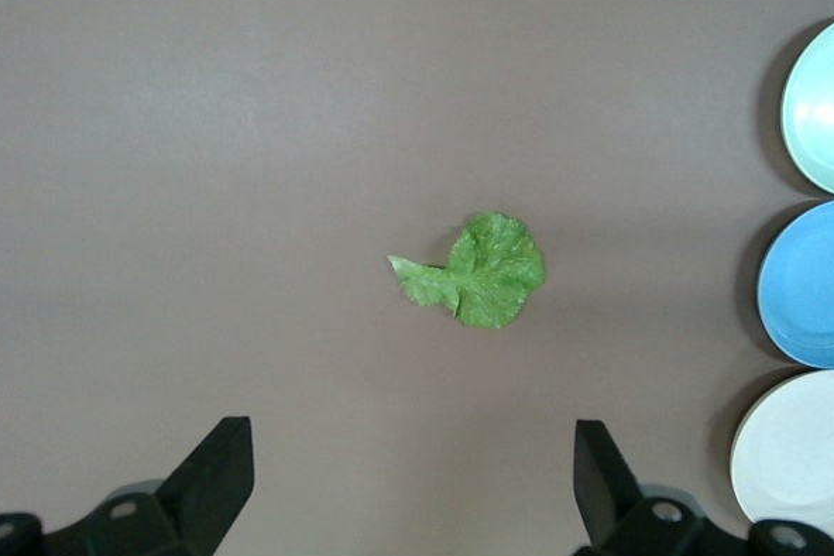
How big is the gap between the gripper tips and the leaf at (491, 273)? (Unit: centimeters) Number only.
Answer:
44.2
